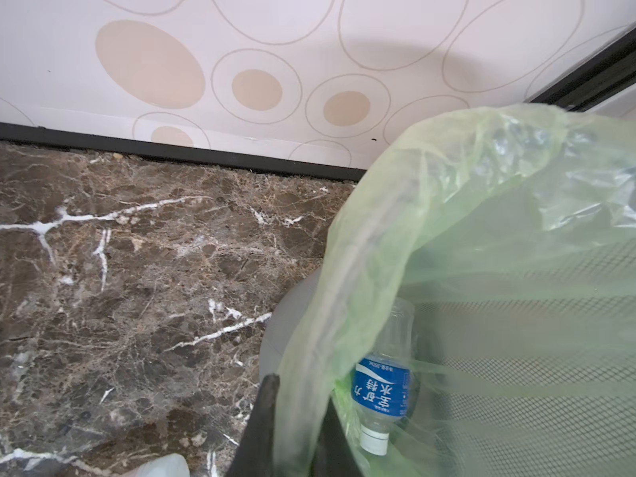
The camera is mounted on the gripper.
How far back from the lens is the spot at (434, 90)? 31.2 cm
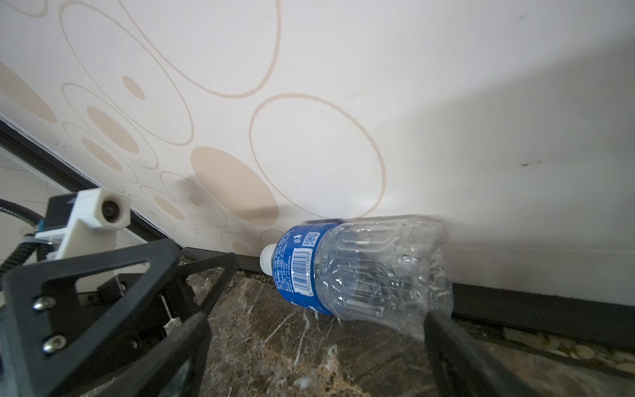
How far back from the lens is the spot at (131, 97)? 18.9 cm
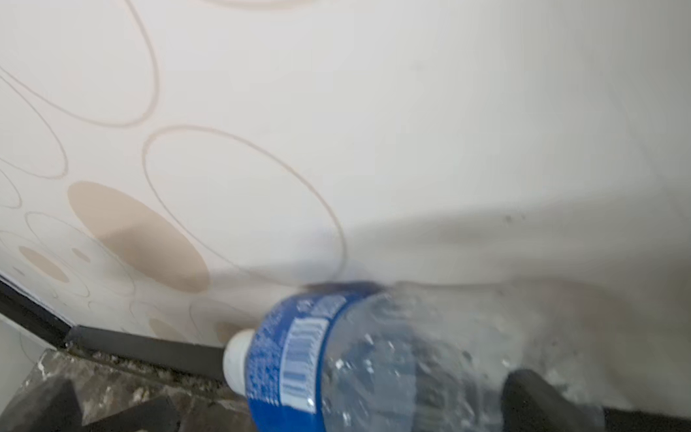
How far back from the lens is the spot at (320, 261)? 20.5 cm
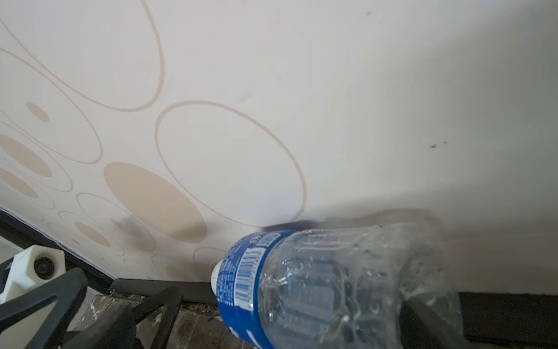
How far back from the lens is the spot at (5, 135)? 25.1 cm
